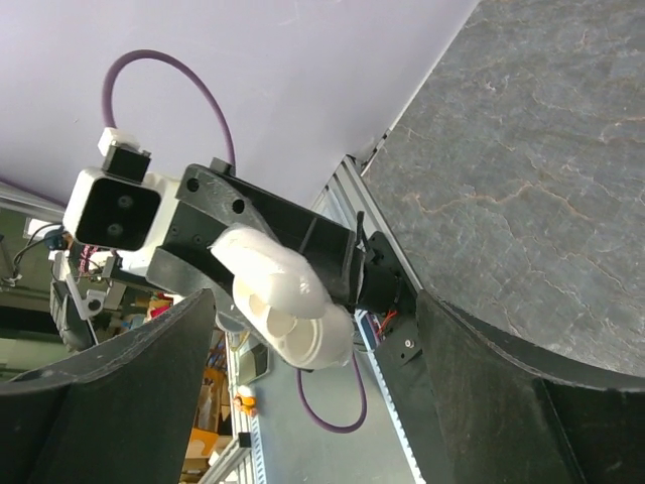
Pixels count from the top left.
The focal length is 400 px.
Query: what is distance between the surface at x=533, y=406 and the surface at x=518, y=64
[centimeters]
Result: 50.3 cm
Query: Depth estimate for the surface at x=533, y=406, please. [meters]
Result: 0.068 m
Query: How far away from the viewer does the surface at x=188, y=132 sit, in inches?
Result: 25.8 in
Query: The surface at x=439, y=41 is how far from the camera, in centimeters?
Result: 64.2 cm
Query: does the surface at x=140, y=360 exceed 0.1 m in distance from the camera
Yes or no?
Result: no
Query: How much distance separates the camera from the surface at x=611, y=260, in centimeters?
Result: 32.8 cm
